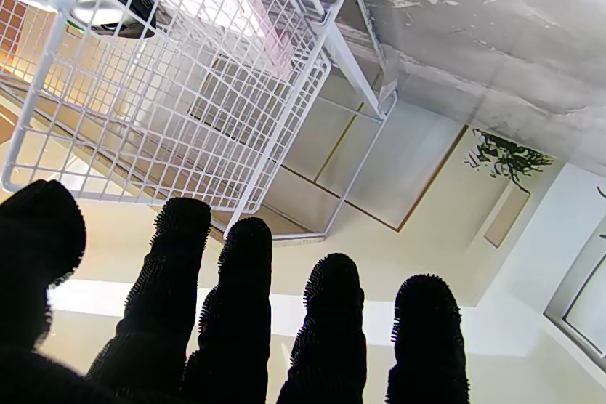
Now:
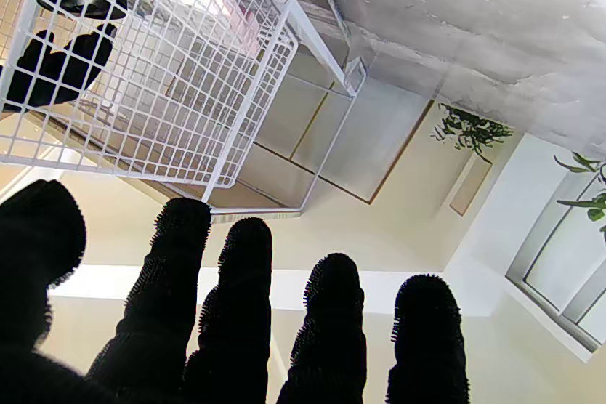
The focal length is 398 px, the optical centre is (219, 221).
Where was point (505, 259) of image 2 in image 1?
[543, 295]
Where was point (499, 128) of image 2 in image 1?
[538, 157]
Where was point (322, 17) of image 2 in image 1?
[358, 39]
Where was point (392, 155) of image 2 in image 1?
[422, 181]
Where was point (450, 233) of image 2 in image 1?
[484, 265]
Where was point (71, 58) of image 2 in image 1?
moved
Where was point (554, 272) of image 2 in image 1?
[596, 311]
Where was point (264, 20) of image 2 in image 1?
[298, 43]
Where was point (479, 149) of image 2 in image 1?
[516, 178]
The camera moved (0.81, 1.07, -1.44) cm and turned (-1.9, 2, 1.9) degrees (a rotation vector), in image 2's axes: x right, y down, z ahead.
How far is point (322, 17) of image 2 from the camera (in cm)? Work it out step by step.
In image 1: (358, 39)
Lens distortion: small
Corrected for the turn = (358, 39) rotated by (1.9, -2, -1.9) degrees = (338, 21)
Parallax in x = 338 - 322 = 16 px
Pixels from centre = 338 - 219 = 119 px
Depth = (focal length * move right - pixels from centre * move ahead) / parallax = (398 * 0.81 - 119 * (-1.44)) / 16 = (322.38 - (-171.36)) / 16 = 493.74 / 16 = 30.9 cm
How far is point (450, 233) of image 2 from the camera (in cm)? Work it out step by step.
In image 1: (484, 265)
Lens distortion: small
Corrected for the turn = (484, 265) rotated by (1.9, -2, -1.9) degrees = (465, 243)
Parallax in x = 465 - 450 = 15 px
Pixels from centre = 465 - 219 = 246 px
Depth = (focal length * move right - pixels from centre * move ahead) / parallax = (398 * 0.81 - 246 * (-1.44)) / 15 = (322.38 - (-354.24)) / 15 = 676.62 / 15 = 45.1 cm
